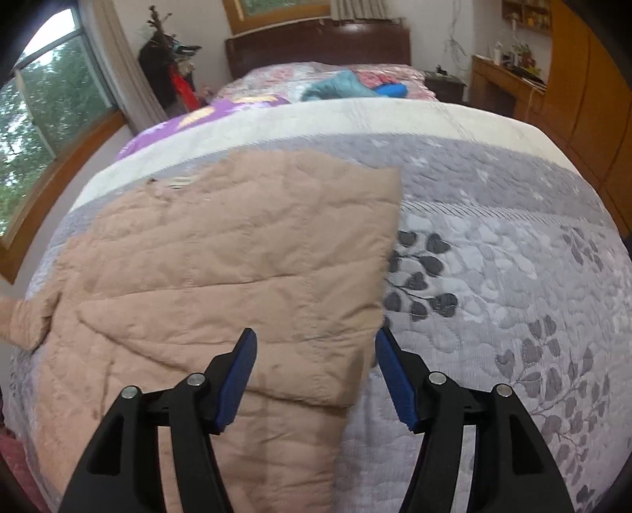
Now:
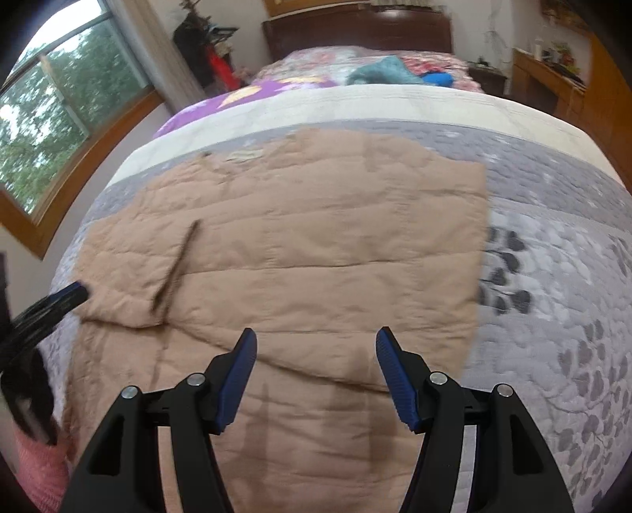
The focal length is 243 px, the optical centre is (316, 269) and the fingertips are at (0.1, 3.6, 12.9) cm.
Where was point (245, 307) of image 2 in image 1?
[168, 322]
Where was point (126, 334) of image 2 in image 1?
[82, 351]
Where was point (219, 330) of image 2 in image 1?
[149, 344]
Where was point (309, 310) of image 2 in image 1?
[217, 324]
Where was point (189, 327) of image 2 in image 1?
[128, 342]
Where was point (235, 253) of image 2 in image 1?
[162, 275]
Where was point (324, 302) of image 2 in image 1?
[230, 317]
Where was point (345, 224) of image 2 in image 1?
[250, 243]
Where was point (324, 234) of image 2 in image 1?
[232, 253]
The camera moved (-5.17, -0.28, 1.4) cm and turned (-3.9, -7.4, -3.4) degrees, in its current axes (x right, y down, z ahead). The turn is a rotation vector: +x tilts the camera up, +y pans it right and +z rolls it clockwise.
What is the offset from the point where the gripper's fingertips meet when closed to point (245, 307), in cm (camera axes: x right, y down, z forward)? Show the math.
Same point in image 1: (168, 322)
Lens distortion: too large to triangulate
Estimated depth ≈ 18.3 cm
Right of the camera ≈ -5.6 cm
Down from the camera ≈ 3.0 cm
From the fingertips = (right, down, depth) - fingertips = (-5.6, 3.0, 18.3) - (0.1, 3.6, 12.9) = (-5.7, -0.6, 5.4) cm
Between the fingers? no
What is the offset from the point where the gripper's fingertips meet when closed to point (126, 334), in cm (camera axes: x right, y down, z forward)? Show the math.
Same point in image 1: (82, 351)
Lens distortion: too large to triangulate
Estimated depth ≈ 21.3 cm
Right of the camera ≈ -22.4 cm
Down from the camera ≈ 7.7 cm
From the fingertips = (right, down, depth) - fingertips = (-22.4, 7.7, 21.3) - (0.1, 3.6, 12.9) = (-22.5, 4.1, 8.4) cm
Between the fingers? no
